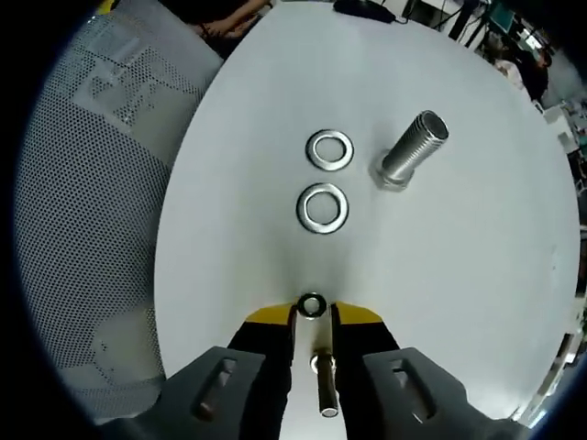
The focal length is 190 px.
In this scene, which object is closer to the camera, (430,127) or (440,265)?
(430,127)

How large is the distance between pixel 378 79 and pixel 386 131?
74 millimetres

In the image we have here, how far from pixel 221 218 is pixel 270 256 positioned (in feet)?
0.153

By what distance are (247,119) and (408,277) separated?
0.184m

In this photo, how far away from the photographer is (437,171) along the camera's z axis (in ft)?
0.446

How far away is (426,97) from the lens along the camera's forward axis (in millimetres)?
151

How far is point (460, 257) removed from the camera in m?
0.123

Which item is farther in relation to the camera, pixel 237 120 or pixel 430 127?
pixel 237 120

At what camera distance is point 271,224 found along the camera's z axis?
13.4 cm

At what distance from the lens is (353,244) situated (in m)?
0.129

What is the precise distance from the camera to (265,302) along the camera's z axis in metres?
0.125

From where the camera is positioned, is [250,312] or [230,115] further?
[230,115]

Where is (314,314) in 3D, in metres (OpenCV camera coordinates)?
(0.007, 0.065, 0.121)

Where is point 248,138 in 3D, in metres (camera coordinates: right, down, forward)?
(-0.046, -0.066, 0.146)

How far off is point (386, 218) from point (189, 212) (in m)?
0.153

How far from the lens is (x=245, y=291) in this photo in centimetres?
12.7

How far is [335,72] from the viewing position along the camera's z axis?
0.514ft
